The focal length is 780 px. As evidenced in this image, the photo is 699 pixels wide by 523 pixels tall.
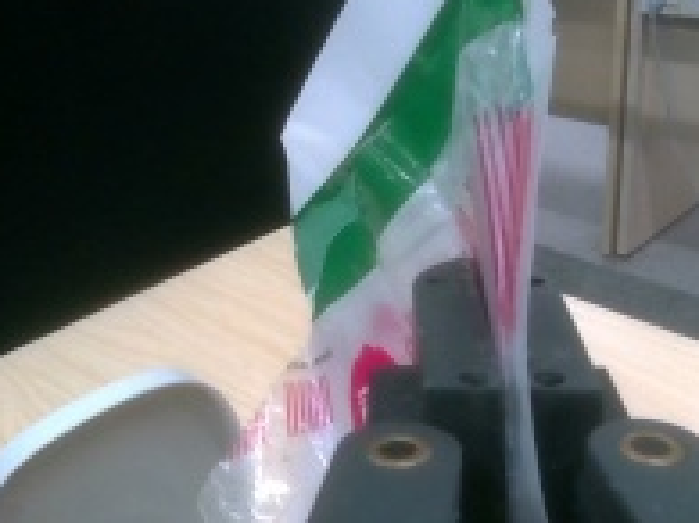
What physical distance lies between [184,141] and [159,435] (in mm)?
803

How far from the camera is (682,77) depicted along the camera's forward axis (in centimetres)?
166.8

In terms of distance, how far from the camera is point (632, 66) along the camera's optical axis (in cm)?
170.9

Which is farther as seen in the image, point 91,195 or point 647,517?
point 91,195

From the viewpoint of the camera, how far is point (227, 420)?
23.4cm

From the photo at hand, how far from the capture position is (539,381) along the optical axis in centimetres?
8.0

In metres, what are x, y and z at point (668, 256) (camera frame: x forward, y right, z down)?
(1.938, 0.817, -0.014)

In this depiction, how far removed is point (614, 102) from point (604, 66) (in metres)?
0.085

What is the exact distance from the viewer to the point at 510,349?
8.5 centimetres

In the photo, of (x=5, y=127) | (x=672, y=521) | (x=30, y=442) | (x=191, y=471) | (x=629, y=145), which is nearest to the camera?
(x=672, y=521)

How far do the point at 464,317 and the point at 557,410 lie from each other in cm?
2.0

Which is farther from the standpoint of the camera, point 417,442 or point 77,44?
point 77,44

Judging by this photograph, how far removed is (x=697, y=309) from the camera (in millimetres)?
1729

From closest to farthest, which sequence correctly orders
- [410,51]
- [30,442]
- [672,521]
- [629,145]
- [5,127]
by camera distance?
[672,521] < [410,51] < [30,442] < [5,127] < [629,145]

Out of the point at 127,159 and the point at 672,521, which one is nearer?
the point at 672,521

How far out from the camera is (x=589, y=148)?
2.522 m

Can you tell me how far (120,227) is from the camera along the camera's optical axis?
0.951 m

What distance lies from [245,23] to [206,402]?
2.776 ft

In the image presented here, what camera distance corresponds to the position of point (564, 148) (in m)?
2.586

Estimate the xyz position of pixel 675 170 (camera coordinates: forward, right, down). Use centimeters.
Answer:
(196.5, 84.7, -23.7)

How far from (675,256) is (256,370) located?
5.499 ft

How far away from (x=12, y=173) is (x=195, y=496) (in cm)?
71.0

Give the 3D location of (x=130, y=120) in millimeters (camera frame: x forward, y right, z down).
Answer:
(926, -251, -164)
